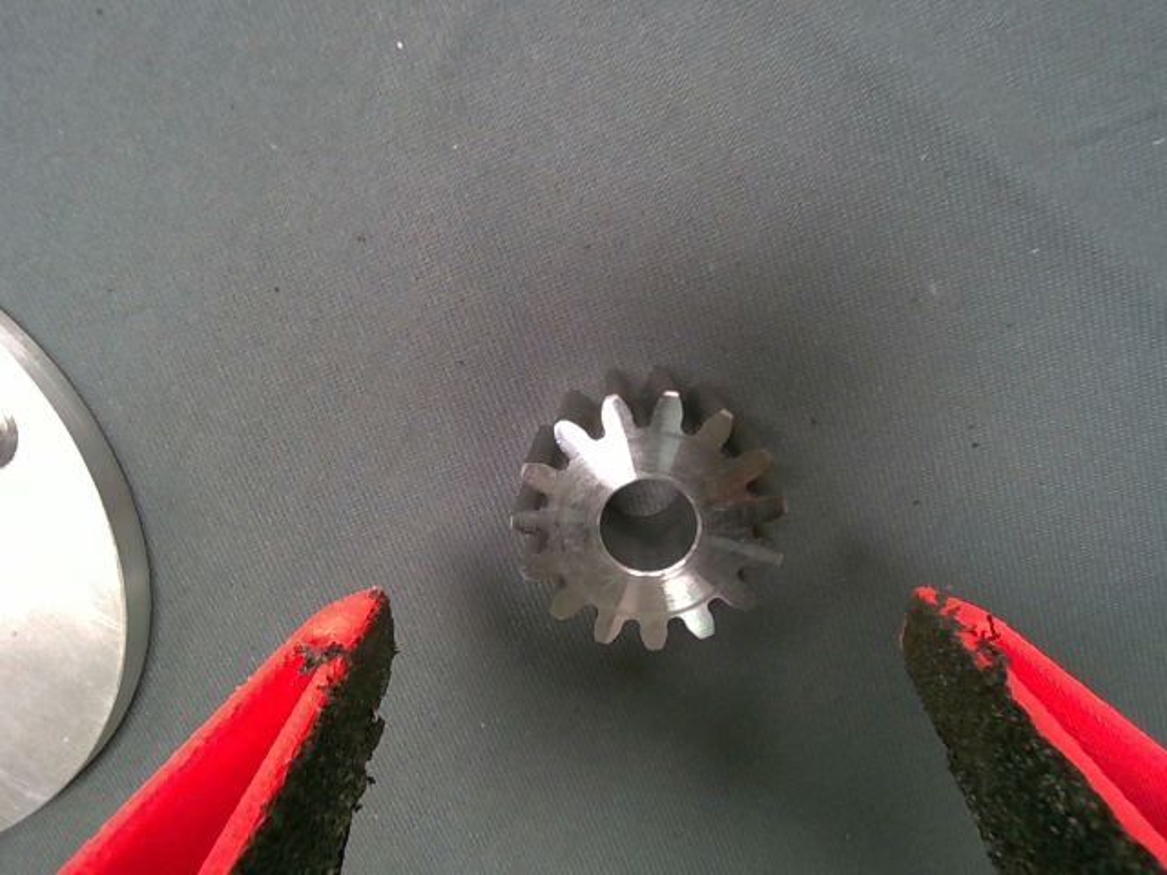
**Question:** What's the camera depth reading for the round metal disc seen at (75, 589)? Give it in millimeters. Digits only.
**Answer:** 131

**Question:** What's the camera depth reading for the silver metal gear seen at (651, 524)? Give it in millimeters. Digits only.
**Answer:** 123

